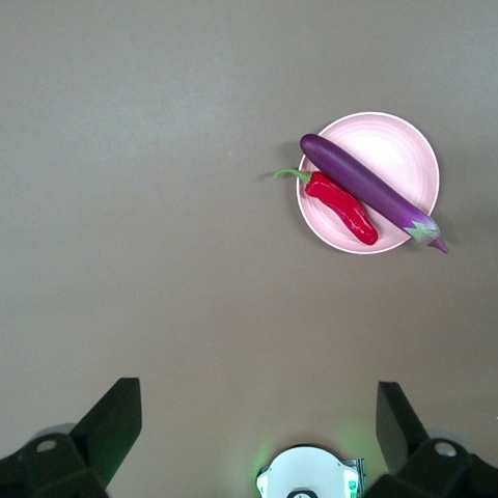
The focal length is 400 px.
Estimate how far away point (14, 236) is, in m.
0.645
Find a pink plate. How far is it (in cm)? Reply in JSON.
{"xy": [379, 139], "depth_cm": 56.5}
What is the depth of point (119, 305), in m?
0.671
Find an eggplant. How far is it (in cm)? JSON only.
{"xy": [339, 166], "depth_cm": 53.3}
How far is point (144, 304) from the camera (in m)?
0.667
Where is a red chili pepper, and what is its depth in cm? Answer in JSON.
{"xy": [321, 187], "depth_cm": 55.7}
